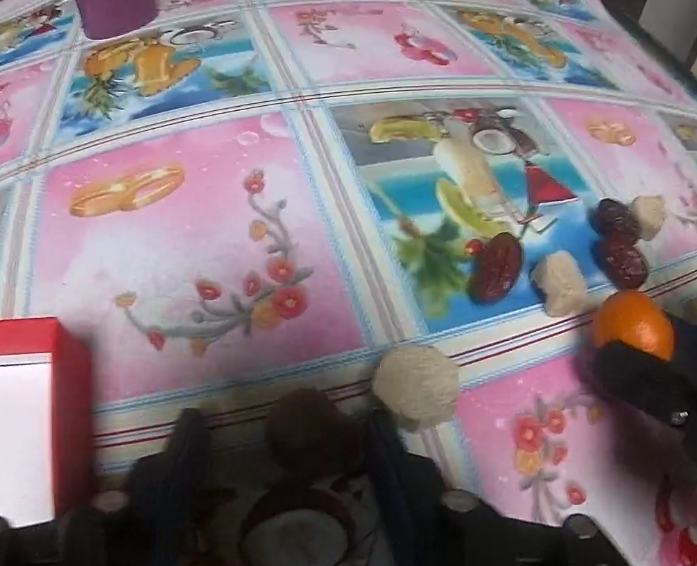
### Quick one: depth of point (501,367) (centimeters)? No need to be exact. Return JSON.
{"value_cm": 14}

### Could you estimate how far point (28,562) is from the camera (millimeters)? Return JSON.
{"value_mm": 53}

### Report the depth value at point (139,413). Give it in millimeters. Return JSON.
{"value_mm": 119}

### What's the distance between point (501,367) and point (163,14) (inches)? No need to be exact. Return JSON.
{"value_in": 13}

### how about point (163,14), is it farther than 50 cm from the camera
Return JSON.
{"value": false}

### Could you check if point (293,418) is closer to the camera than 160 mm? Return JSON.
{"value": true}

